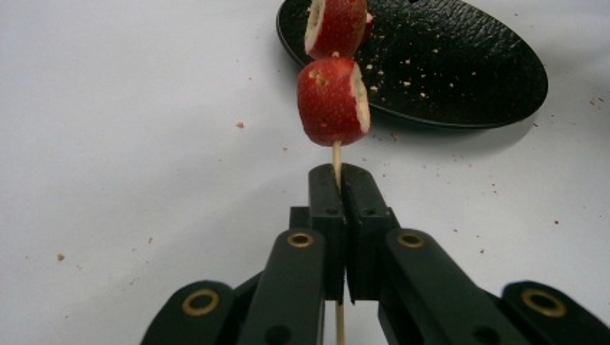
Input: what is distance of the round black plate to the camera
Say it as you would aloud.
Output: Twenty-four centimetres
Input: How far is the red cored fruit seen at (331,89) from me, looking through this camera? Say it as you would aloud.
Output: Eight centimetres
